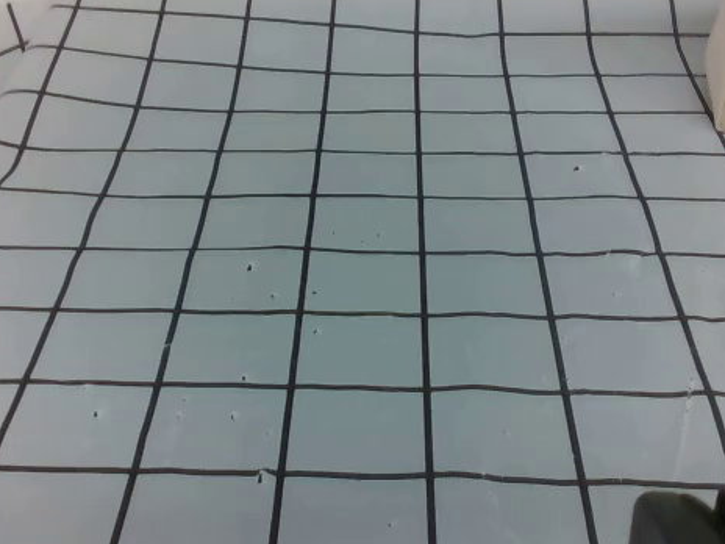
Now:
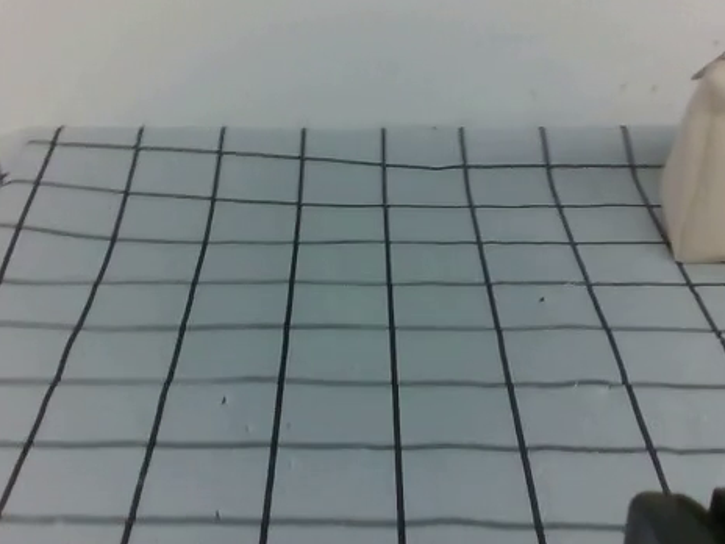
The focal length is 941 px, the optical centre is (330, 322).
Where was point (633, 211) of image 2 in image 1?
[675, 81]
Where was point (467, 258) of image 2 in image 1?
[500, 128]
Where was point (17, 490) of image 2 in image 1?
[45, 354]
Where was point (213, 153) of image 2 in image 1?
[240, 19]
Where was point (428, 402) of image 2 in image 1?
[456, 271]
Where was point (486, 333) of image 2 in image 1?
[517, 203]
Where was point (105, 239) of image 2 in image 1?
[129, 107]
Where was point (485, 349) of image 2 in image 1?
[515, 218]
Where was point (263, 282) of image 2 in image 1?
[289, 150]
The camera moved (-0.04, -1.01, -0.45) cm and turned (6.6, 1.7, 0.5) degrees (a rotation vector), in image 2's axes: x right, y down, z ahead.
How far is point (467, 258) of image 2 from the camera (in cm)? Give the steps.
Same point in image 1: (500, 128)
Lens distortion: small
Without the rotation = (500, 128) rotated by (-6.6, -1.7, -0.5) degrees = (467, 238)
Parallax in y = 238 - 258 = -20 px
Pixels from centre = 238 - 322 = -84 px
Depth = (focal length × move down - pixels from centre × move ahead) / parallax = (941 × (-1.01) - (-84) × (-0.45)) / (-20) = (-950.41 - 37.8) / (-20) = -988.21 / (-20) = 49.4 cm
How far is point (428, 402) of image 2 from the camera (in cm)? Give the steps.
Same point in image 1: (456, 271)
Lens distortion: small
Without the rotation = (456, 271) rotated by (-6.6, -1.7, -0.5) degrees = (428, 379)
Parallax in y = 379 - 402 = -23 px
Pixels from centre = 379 - 322 = 57 px
Depth = (focal length × move down - pixels from centre × move ahead) / parallax = (941 × (-1.01) - 57 × (-0.45)) / (-23) = (-950.41 - (-25.65)) / (-23) = -924.76 / (-23) = 40.2 cm
